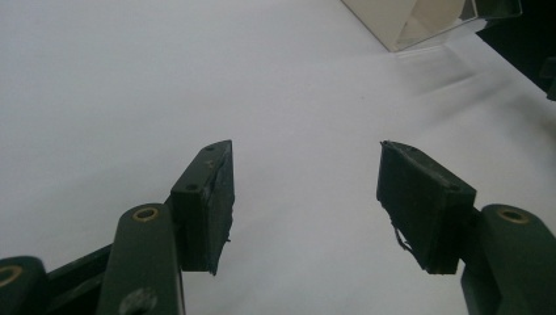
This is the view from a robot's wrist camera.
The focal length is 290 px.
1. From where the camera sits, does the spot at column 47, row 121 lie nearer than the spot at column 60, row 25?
Yes
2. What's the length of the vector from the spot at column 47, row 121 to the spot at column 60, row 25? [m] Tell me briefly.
approx 0.082 m
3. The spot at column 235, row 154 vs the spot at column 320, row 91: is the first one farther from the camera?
No
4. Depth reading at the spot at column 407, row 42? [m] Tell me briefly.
Looks like 0.353 m.
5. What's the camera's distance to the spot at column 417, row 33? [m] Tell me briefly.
Roughly 0.380 m from the viewpoint.
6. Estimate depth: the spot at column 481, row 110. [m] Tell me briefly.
0.330 m from the camera.
